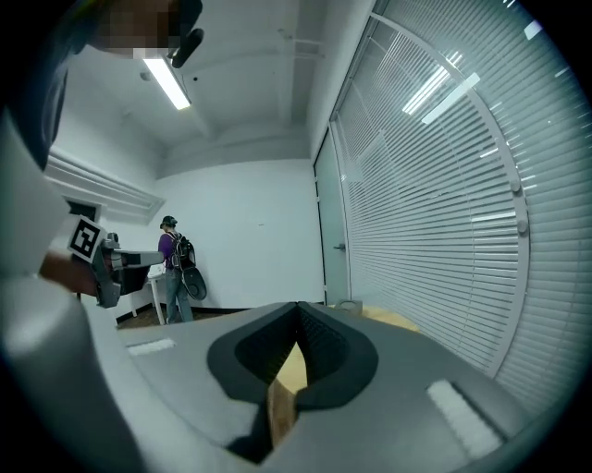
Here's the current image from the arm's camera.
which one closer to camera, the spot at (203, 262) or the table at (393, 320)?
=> the table at (393, 320)
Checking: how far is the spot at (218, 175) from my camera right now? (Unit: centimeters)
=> 202.7 cm
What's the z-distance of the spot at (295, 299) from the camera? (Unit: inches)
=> 80.2 in
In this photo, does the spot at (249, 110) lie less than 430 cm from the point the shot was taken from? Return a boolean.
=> true
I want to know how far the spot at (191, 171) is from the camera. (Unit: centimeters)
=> 200.0 cm
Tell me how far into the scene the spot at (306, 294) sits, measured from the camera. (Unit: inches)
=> 80.5 in
